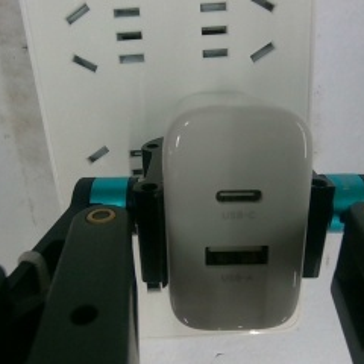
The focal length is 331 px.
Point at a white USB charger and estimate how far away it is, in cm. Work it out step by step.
Pixel: (237, 220)
Endpoints: (167, 217), (307, 217)
Apparent size = 307 − 167 = 140 px
Real size ≈ 2.9 cm
Distance = focal length × real size ÷ apparent size = 331 × 2.9 ÷ 140 = 6.9 cm
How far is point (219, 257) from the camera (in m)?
0.070
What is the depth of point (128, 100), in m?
0.103
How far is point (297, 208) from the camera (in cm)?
6.7
